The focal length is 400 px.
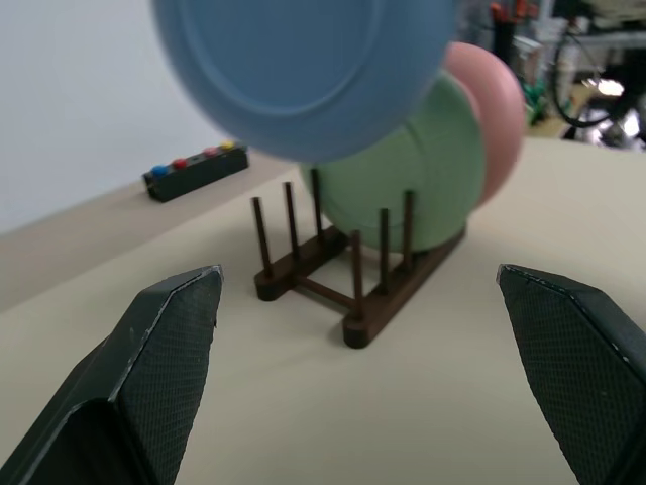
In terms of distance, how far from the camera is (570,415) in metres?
0.07

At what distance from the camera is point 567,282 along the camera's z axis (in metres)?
0.08

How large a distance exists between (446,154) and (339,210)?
0.12 m

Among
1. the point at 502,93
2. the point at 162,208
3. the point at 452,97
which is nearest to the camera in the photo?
the point at 452,97

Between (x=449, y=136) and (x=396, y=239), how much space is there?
0.11 metres

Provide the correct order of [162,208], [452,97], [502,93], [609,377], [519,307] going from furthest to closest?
[162,208], [502,93], [452,97], [519,307], [609,377]

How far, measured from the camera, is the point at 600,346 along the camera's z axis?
6.6 cm

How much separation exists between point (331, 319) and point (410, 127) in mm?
167

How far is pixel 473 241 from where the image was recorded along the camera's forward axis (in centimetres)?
42.8

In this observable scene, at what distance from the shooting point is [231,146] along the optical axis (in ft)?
2.14

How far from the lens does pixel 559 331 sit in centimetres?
7.6

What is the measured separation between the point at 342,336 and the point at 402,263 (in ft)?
0.30

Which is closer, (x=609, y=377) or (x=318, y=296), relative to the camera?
(x=609, y=377)

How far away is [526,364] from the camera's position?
89 millimetres

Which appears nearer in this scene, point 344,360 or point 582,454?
point 582,454

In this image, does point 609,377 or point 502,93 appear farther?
point 502,93

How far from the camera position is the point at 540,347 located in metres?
0.08

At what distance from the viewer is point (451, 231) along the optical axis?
338 millimetres

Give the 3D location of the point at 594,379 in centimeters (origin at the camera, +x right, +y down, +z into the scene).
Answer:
(4.6, 2.3, 6.7)

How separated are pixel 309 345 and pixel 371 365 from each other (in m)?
0.05

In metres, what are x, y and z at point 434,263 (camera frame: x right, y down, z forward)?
(0.108, 0.017, 0.386)

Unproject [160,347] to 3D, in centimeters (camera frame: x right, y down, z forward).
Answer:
(-2.8, 1.7, 6.8)
